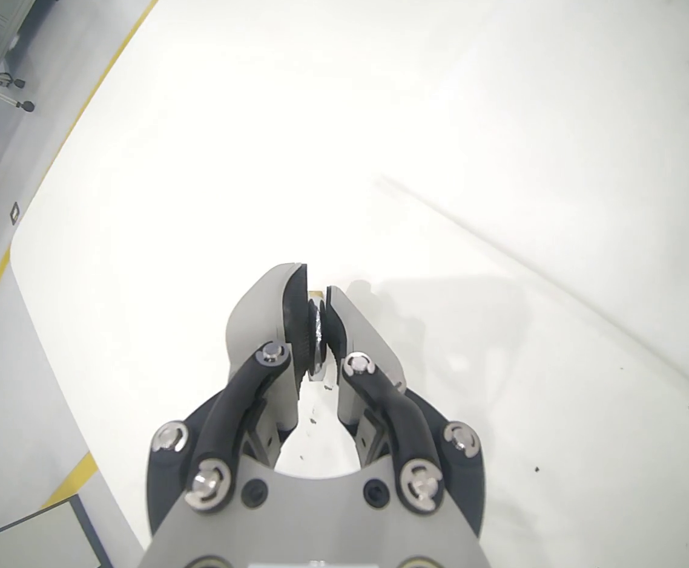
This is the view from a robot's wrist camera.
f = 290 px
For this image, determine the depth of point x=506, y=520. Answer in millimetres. 146 mm
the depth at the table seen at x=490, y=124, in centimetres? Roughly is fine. 15 cm
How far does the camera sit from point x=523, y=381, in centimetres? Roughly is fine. 15 cm
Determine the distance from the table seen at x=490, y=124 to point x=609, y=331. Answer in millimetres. 117 mm
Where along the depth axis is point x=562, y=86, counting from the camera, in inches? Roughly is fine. 6 in
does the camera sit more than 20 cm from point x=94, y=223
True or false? true
